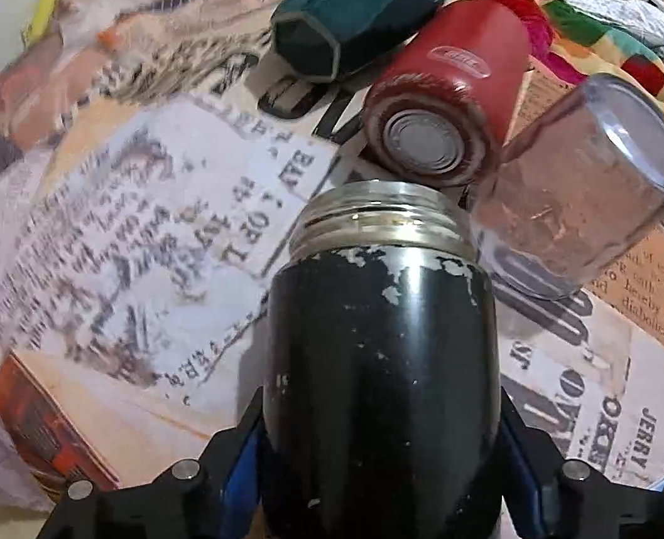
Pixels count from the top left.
Depth estimate for the point at (480,90), please. No need to be exact.
12 cm
What's the depth to the point at (92,260)? No need to be exact.
14 cm
What's the distance from my viewpoint to the point at (234,31)? No need to be exact.
23 cm
depth of the point at (338,246)
No need to be exact.
9 cm
Depth estimate for the point at (458,362), please. No need to be exact.
8 cm
I'm checking: the point at (504,167) further than 20 cm from the camera?
no
What's the range from the camera to the point at (609,141)? No need to be exact.
9 cm
